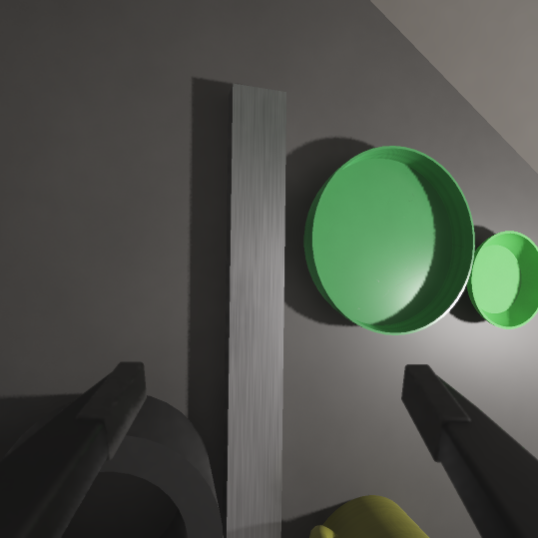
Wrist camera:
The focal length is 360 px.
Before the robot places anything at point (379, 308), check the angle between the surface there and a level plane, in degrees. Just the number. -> 0
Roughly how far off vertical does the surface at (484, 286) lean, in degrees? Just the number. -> 90
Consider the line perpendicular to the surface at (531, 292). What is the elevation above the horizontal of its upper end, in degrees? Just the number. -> 35
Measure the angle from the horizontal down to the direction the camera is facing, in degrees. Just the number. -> 74
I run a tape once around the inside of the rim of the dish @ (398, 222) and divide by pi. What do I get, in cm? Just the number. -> 11.1
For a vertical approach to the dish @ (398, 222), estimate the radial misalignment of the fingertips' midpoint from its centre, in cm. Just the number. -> 11.3
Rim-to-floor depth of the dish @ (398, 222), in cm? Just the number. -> 1.6
